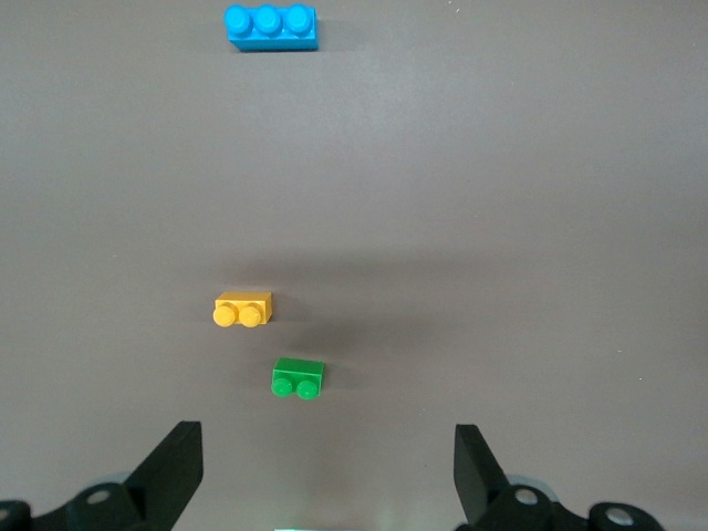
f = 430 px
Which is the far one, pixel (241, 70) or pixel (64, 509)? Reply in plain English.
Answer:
Of pixel (241, 70) and pixel (64, 509), the one with the larger depth is pixel (241, 70).
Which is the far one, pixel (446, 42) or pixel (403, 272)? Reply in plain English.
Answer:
Of pixel (446, 42) and pixel (403, 272), the one with the larger depth is pixel (403, 272).
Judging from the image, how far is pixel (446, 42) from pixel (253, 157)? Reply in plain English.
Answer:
Measured in 3D, the distance from pixel (446, 42) to pixel (253, 157) is 25.8 cm.
